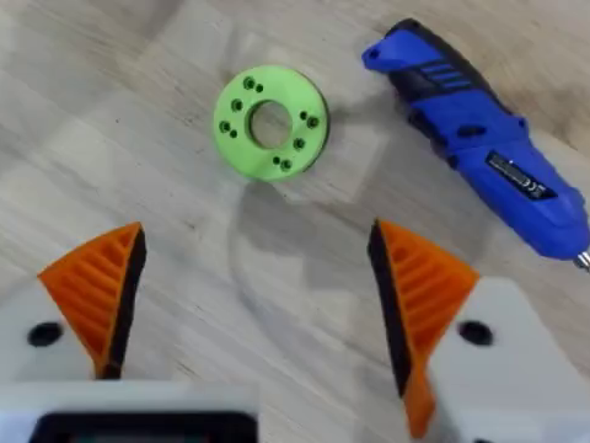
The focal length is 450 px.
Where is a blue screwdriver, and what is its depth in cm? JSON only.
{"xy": [479, 139], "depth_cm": 30.4}
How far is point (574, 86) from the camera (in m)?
0.321
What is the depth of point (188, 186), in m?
0.394
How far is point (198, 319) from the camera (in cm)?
41.8
